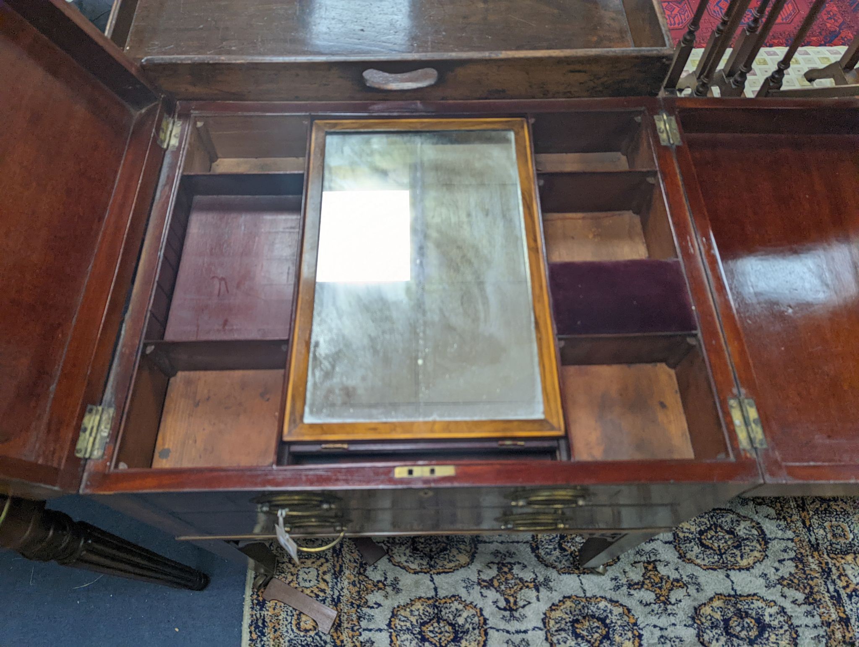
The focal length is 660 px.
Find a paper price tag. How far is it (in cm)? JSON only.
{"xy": [286, 538], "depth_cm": 67.4}
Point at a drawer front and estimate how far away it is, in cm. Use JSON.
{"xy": [440, 510], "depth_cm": 73.1}
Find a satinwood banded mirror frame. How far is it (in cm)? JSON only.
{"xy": [530, 275], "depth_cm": 73.7}
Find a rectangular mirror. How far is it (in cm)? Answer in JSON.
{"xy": [421, 287], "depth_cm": 74.0}
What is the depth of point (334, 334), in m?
0.71
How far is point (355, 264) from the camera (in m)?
0.75
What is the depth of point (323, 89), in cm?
80.3
